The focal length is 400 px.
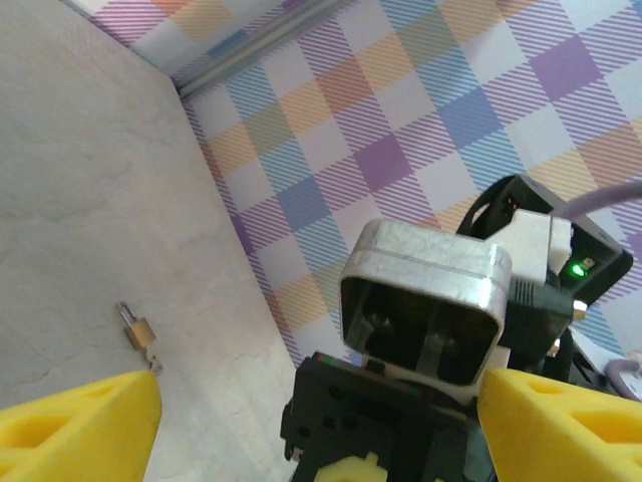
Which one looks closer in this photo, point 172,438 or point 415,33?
point 172,438

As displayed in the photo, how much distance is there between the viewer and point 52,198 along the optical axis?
359 mm

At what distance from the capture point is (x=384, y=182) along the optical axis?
76.1cm

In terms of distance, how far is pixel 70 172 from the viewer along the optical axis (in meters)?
0.397

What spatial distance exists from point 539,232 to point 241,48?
31.97 inches

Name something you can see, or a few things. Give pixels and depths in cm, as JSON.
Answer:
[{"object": "small brass padlock", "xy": [138, 331], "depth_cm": 37.2}]

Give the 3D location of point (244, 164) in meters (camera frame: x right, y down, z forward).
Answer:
(-0.149, -0.164, 0.827)

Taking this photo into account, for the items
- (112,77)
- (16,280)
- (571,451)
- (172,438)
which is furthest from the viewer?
(112,77)

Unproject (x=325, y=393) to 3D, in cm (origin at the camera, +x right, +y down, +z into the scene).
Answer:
(0.4, 5.4, 14.0)

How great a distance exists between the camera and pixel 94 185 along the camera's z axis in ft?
1.384

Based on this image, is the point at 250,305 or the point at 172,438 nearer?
the point at 172,438

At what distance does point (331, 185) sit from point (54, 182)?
19.81 inches

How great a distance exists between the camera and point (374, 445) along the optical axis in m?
0.122

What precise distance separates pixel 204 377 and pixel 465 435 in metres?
0.381

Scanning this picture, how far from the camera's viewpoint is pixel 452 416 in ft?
0.426

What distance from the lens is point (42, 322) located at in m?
0.297

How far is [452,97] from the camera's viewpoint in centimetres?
73.1

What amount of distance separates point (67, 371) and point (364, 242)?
0.966 ft
